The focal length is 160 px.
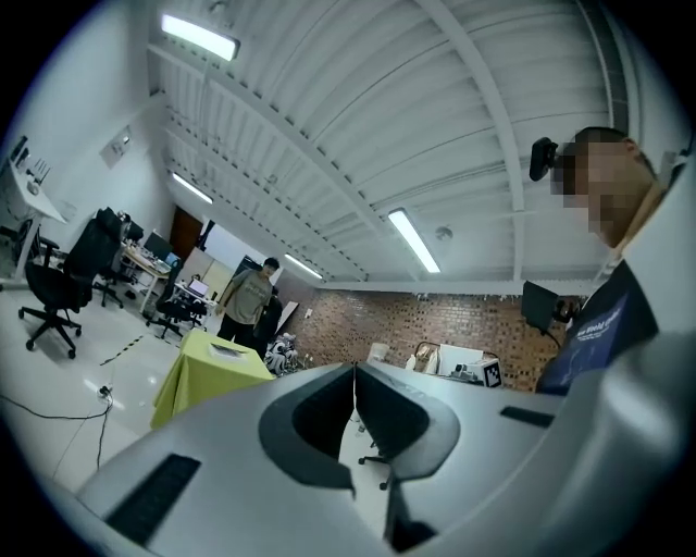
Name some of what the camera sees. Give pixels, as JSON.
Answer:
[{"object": "draped table", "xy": [207, 370]}]

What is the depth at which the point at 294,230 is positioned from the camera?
11.903ft

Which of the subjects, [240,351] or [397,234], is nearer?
[240,351]

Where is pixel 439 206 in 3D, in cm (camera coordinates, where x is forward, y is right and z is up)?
(176.9, 108.0, 89.7)

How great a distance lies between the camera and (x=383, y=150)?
143.0 cm

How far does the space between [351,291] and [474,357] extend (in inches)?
129.24

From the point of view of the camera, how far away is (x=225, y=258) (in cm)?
706.7

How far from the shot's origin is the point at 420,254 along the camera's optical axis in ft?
6.694

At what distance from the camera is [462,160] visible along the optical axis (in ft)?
3.895

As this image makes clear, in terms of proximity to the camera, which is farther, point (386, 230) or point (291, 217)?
point (291, 217)

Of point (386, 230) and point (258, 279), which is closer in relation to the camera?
point (258, 279)

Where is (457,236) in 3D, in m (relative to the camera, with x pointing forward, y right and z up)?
(2.052, 1.497, 0.607)

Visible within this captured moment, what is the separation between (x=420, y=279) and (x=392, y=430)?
335.0 cm

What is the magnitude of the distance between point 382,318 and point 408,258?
51.94 inches

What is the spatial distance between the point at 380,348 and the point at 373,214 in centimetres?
220.3

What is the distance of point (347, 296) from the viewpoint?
4431 millimetres

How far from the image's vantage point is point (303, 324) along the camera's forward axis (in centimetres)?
517.0

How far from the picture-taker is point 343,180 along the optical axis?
188.3 centimetres
